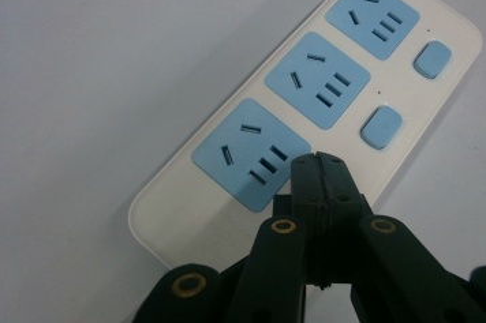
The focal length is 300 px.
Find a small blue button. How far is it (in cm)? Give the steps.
Position in the image: (381, 127)
Opposite edges: (370, 117), (392, 137)
Apparent size = √((392 - 370)² + (137 - 117)²) = 30 px
True size ≈ 1.2 cm
Distance from the camera = focal length · true size / apparent size = 300 · 1.2 / 30 = 12.0 cm
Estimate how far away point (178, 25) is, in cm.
15.7
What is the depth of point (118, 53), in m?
0.150
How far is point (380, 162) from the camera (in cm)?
11.8
